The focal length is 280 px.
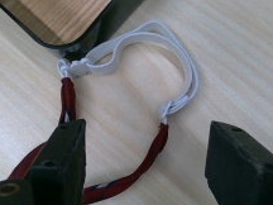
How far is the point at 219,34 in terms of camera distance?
0.167 meters

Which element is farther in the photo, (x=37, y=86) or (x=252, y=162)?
(x=37, y=86)

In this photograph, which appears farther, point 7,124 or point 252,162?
point 7,124

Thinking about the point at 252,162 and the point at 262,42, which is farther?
the point at 262,42

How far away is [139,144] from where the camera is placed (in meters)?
0.160

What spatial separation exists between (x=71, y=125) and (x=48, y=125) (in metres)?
0.074

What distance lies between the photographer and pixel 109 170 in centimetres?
15.8

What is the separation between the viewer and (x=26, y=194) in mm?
63

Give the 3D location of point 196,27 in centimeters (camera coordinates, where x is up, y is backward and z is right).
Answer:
(4.4, -16.8, 3.5)

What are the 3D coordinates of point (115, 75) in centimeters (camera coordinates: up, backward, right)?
(1.6, -16.6, -1.3)

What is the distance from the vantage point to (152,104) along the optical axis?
0.534ft

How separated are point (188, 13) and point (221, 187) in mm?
112

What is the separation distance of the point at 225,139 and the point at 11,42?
0.475ft

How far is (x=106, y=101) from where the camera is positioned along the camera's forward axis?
0.164 meters

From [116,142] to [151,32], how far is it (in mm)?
69

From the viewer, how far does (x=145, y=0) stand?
0.171 metres

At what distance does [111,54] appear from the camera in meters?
0.167

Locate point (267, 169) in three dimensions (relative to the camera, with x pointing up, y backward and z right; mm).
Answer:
(-17, -70, 33)

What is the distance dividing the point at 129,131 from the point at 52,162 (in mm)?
91

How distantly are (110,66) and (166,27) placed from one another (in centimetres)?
3.9

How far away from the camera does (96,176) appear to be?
0.519 feet
